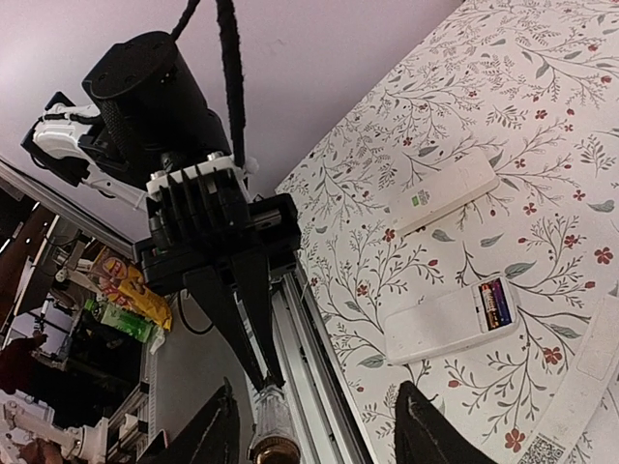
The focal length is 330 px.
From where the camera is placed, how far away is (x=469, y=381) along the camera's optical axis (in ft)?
0.798

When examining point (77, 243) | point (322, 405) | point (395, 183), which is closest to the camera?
point (322, 405)

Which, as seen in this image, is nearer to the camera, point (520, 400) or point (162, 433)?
point (520, 400)

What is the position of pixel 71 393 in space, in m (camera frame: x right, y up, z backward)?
(-2.247, -1.533, -2.259)

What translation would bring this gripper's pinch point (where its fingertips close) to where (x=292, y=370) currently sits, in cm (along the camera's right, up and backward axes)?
(-2.5, -13.0, -30.9)

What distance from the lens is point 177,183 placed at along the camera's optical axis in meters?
0.152

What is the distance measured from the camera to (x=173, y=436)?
1.674 ft

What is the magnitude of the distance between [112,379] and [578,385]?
363.5 centimetres

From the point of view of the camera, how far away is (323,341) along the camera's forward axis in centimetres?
39.3

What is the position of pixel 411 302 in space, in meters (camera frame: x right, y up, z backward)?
(0.107, -0.076, -0.334)

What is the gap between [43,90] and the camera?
50.1cm

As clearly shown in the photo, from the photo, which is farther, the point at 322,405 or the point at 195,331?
the point at 195,331

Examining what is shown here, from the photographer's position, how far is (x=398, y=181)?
447 millimetres

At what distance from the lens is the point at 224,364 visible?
51.4 centimetres

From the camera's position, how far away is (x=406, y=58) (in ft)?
2.023

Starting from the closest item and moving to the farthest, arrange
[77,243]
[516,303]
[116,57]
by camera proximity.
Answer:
[116,57] < [516,303] < [77,243]

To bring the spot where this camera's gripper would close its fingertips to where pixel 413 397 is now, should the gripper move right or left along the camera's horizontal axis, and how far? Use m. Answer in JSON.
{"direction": "right", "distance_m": 0.026}

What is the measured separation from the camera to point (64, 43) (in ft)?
1.546

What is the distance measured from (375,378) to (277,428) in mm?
256

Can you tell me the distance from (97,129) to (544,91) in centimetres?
50.6

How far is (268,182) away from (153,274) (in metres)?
0.601

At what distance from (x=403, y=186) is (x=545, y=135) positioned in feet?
0.660

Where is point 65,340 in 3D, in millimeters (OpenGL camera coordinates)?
(-2592, -1165, -2680)

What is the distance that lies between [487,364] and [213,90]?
2.126ft

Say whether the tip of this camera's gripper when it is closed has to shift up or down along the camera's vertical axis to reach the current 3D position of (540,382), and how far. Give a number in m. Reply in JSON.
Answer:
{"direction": "down", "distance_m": 0.068}

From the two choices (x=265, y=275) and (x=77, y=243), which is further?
(x=77, y=243)

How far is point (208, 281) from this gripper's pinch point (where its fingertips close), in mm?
99
